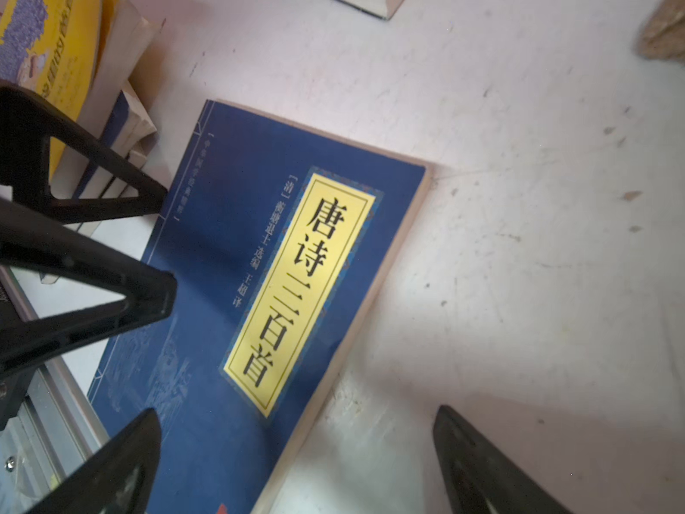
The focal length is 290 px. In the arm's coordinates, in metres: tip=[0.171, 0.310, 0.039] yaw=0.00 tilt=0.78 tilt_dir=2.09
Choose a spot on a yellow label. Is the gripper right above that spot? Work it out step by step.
Yellow label: at (334, 207)
Where the gripper would land: (331, 401)
Error right in the image ~ 0.005 m
Error up in the image ~ 0.077 m
Image right, in the arm's axes = (cos(yaw), sin(yaw)) = (cos(0.00), sin(0.00)) = (1.000, 0.000)
Image up, in the arm's axes = (-sin(yaw), cos(yaw)) = (0.000, 1.000)
Move = error right * image right + error up * image up = 0.005 * (1.000, 0.000) + 0.077 * (0.000, 1.000) = (0.005, 0.077) m
Target = tip + move = (0.171, 0.310) + (0.005, 0.077) = (0.176, 0.387) m
Length of the move = sqrt(0.005**2 + 0.077**2) = 0.077 m
Lined up (within 0.02 m)? 0.077 >= 0.02, so no
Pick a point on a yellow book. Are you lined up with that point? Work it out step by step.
Yellow book: at (44, 44)
Where the gripper would land: (331, 401)
Error right in the image ~ -0.201 m
Error up in the image ~ 0.214 m
Image right, in the arm's axes = (cos(yaw), sin(yaw)) = (cos(0.00), sin(0.00)) = (1.000, 0.000)
Image up, in the arm's axes = (-sin(yaw), cos(yaw)) = (0.000, 1.000)
Move = error right * image right + error up * image up = -0.201 * (1.000, 0.000) + 0.214 * (0.000, 1.000) = (-0.201, 0.214) m
Target = tip + move = (0.171, 0.310) + (-0.201, 0.214) = (-0.030, 0.524) m
Length of the move = sqrt((-0.201)**2 + 0.214**2) = 0.294 m
Lined up (within 0.02 m)? 0.294 >= 0.02, so no
